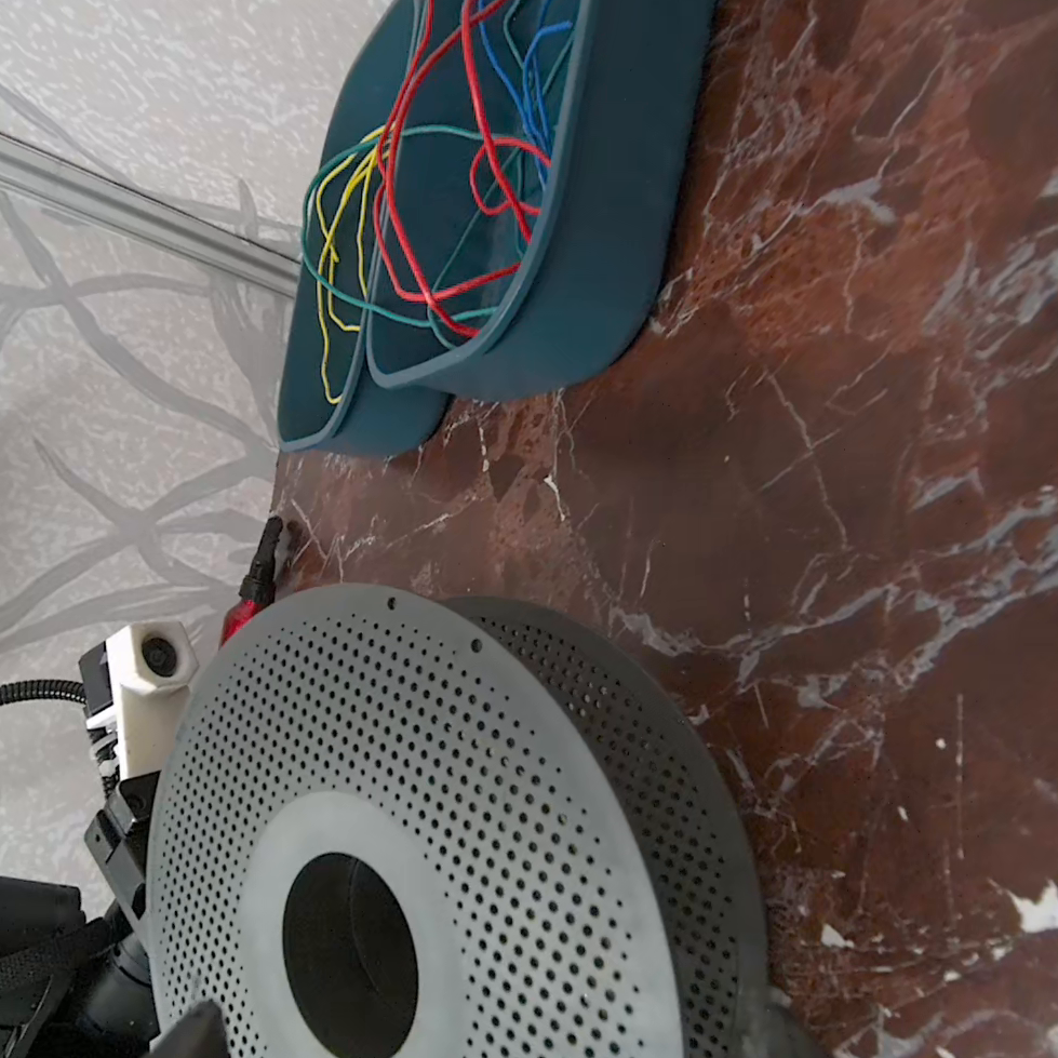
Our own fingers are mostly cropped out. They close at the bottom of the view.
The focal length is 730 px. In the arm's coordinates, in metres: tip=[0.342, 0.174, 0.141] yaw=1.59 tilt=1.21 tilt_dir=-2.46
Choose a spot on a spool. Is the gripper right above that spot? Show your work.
Spool: pixel (477, 752)
Going straight down, the gripper lands at: (986, 982)
Offset right in the picture ≈ -0.052 m
Offset up in the picture ≈ 0.047 m
Picture right, in the arm's axes = (cos(yaw), sin(yaw)) = (cos(1.59), sin(1.59)) = (-0.019, 1.000)
Picture up, in the arm's axes = (-sin(yaw), cos(yaw)) = (-1.000, -0.019)
Move = offset right · picture right + offset up · picture up = -0.052 · (-0.019, 1.000) + 0.047 · (-1.000, -0.019) = (-0.046, -0.053) m
Target = tip + move = (0.342, 0.174) + (-0.046, -0.053) = (0.296, 0.121) m
Length of the move = √((-0.046)² + (-0.053)²) = 0.070 m
Lined up (within 0.02 m)? 0.070 ≥ 0.02, so no
